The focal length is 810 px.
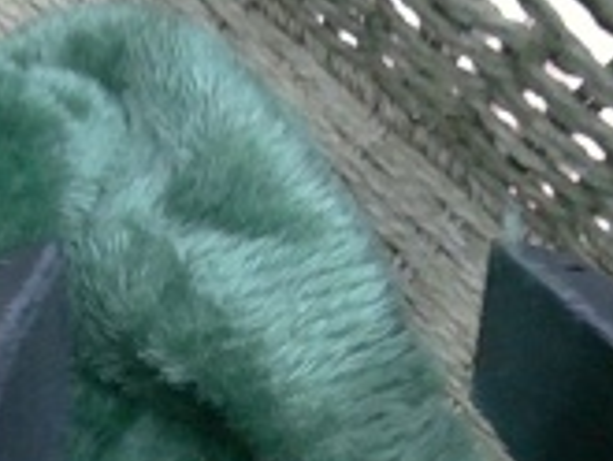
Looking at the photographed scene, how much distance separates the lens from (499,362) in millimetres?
104

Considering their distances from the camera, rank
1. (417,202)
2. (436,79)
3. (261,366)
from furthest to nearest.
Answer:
(417,202), (436,79), (261,366)

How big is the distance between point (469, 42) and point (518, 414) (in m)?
0.077

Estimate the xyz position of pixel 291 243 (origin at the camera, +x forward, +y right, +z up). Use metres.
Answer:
(0.099, -0.002, -0.002)

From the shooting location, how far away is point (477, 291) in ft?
0.615

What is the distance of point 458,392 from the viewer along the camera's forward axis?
18.1 centimetres

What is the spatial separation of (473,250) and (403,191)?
0.82 inches

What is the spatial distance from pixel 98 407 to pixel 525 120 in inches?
3.81

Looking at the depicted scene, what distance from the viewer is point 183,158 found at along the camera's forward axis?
0.107 m

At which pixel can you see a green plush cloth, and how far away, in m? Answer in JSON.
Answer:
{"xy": [198, 288], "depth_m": 0.096}

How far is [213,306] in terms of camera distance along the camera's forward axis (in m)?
0.095

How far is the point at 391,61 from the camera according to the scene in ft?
0.580

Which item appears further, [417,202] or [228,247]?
[417,202]

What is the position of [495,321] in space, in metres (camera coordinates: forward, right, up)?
(0.106, 0.024, -0.012)

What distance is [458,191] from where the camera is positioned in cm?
19.2

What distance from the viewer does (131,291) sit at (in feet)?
0.328

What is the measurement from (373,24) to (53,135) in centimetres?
7.8

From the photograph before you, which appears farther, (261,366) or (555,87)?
(555,87)
